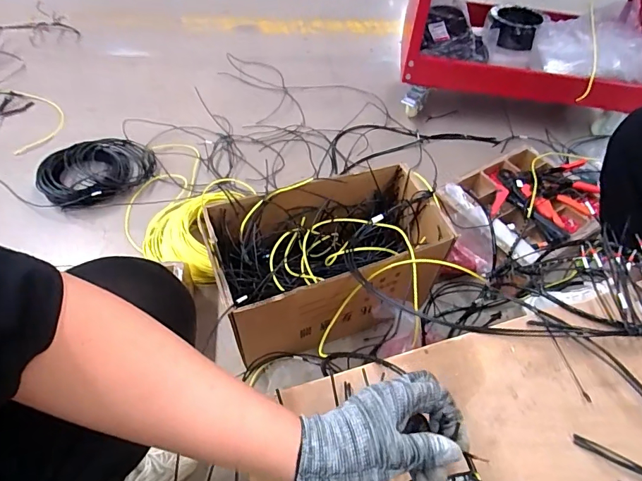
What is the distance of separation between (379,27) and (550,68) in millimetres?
698

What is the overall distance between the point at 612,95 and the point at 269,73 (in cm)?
99.0

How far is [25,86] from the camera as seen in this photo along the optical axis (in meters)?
1.249

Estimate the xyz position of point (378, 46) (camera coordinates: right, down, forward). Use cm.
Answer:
(20.8, -70.2, 151.1)

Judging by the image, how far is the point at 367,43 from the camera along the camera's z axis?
153.2 centimetres

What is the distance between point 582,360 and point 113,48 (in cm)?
155.0

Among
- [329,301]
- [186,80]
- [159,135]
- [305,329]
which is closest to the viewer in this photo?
[329,301]

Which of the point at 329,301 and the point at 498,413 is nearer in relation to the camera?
the point at 498,413

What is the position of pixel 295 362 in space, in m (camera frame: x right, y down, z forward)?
(-0.043, 0.204, 0.697)

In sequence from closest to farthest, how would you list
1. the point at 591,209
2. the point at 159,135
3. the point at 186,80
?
the point at 591,209 → the point at 159,135 → the point at 186,80

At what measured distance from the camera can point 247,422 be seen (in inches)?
11.30

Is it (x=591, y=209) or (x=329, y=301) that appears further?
(x=591, y=209)

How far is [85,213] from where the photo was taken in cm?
97.1

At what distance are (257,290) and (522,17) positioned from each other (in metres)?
1.216

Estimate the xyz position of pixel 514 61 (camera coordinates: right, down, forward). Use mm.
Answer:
(564, -523, 1220)

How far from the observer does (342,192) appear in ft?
2.570

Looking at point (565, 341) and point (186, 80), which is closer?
point (565, 341)

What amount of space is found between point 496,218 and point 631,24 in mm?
734

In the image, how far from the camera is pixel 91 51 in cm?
133.7

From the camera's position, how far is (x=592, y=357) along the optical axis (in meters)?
0.526

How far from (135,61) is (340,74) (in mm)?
712

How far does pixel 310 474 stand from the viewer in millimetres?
293

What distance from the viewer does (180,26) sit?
1.552 meters
